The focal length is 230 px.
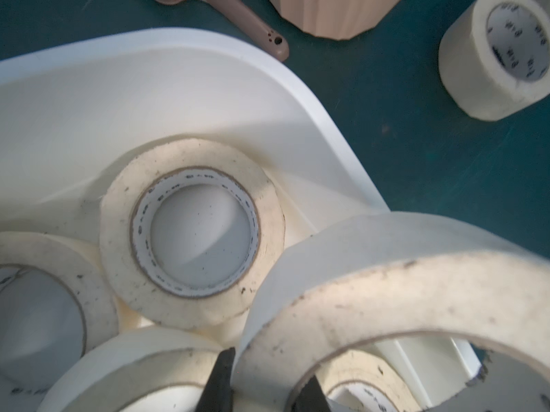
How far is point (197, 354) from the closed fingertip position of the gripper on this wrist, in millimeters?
53

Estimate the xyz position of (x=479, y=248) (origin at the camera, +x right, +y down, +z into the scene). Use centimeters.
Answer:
(4.5, 0.9, 5.2)

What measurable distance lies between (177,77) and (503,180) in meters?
0.325

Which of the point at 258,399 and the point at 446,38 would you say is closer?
the point at 258,399

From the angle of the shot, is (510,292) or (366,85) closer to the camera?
(510,292)

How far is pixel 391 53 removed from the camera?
24.3 cm

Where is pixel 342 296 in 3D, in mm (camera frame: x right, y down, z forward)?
(16, 20, 55)

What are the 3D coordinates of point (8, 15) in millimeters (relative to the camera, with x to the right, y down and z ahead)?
(-201, -135, 173)

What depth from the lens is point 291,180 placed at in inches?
6.08

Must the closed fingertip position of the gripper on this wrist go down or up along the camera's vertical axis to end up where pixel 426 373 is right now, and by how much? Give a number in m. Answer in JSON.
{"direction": "down", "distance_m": 0.043}

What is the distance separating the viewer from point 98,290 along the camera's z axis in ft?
0.425

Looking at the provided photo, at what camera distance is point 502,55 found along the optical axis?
0.266 meters

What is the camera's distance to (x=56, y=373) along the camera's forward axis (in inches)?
5.79

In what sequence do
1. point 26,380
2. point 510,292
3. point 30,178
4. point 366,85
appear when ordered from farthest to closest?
point 366,85 > point 26,380 > point 30,178 > point 510,292

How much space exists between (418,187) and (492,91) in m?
0.110

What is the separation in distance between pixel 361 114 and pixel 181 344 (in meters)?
0.227

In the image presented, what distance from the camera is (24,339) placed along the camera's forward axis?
146mm

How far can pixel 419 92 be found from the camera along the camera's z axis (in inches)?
9.61

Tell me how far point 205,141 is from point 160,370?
0.402ft

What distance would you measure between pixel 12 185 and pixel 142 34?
0.103 metres

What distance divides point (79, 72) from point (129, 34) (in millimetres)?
26

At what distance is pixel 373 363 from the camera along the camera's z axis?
16.1 centimetres

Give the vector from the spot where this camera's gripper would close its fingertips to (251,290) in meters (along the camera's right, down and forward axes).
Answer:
(-0.013, -0.002, 0.056)

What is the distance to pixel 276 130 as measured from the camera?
133 mm

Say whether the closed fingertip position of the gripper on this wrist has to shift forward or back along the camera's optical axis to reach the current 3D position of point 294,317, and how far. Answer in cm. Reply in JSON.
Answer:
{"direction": "back", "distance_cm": 3.6}

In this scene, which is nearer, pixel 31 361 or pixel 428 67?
pixel 31 361

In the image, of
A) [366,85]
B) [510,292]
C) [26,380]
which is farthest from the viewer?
[366,85]
